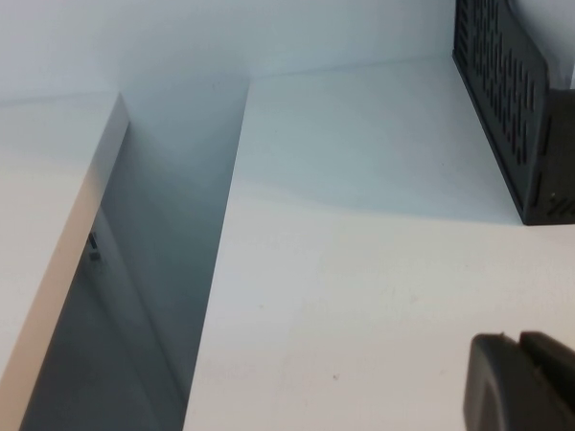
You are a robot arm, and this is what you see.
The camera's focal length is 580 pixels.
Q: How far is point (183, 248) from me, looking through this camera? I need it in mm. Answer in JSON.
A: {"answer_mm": 732}
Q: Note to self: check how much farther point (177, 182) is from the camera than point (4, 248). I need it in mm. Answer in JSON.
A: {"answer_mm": 243}
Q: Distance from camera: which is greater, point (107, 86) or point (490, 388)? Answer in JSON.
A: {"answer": "point (107, 86)"}
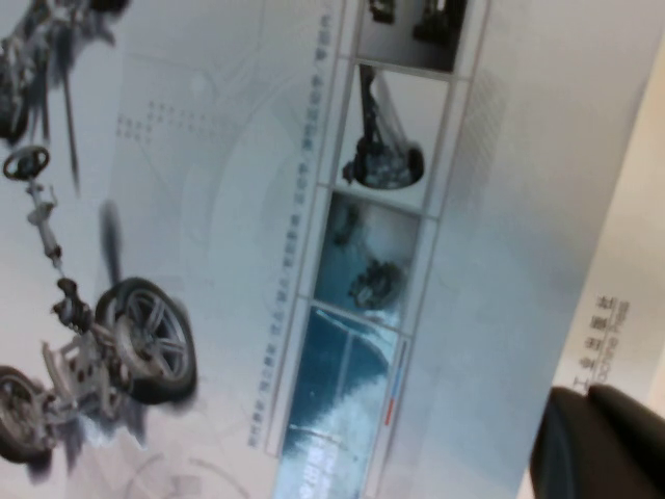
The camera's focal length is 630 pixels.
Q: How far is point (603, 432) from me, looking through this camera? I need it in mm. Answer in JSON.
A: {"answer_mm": 95}
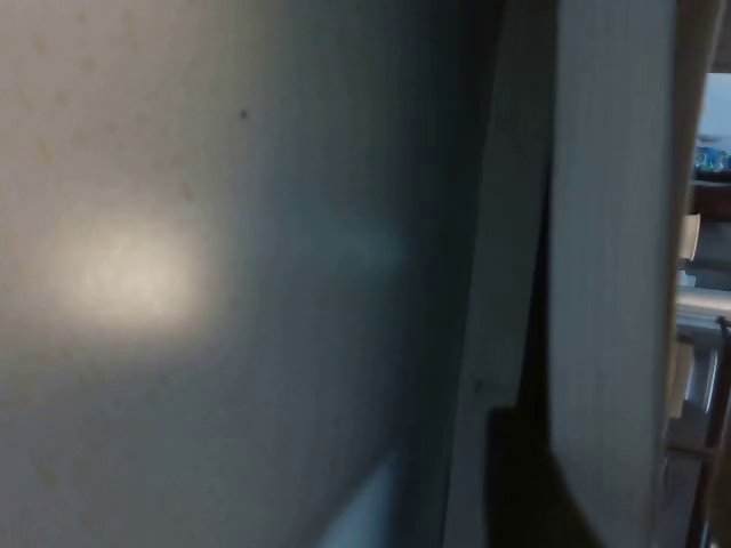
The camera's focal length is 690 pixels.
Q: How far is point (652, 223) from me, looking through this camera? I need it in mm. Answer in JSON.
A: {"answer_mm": 86}
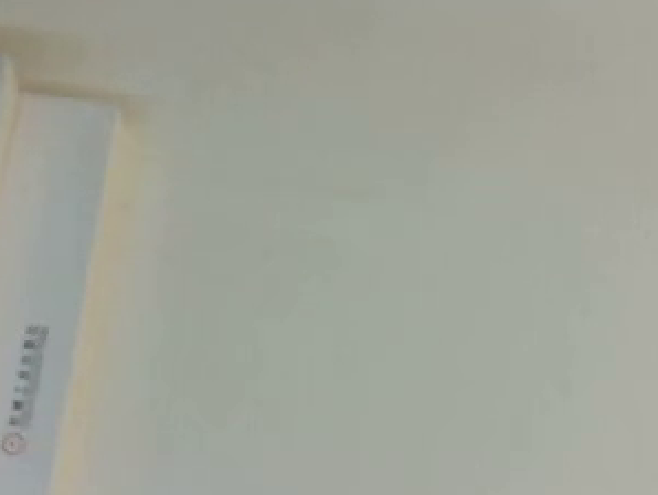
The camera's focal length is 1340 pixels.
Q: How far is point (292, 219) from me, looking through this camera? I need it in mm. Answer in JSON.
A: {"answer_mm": 424}
